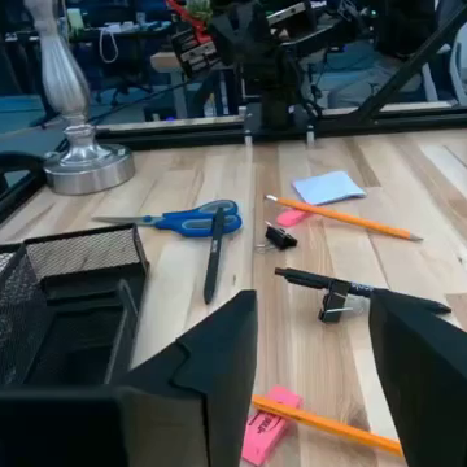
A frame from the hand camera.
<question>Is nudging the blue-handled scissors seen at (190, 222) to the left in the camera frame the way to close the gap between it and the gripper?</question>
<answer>no</answer>
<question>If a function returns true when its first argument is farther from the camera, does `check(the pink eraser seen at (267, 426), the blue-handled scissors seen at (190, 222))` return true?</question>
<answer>no</answer>
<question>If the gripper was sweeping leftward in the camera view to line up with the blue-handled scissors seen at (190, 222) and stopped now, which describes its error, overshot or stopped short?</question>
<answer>stopped short</answer>
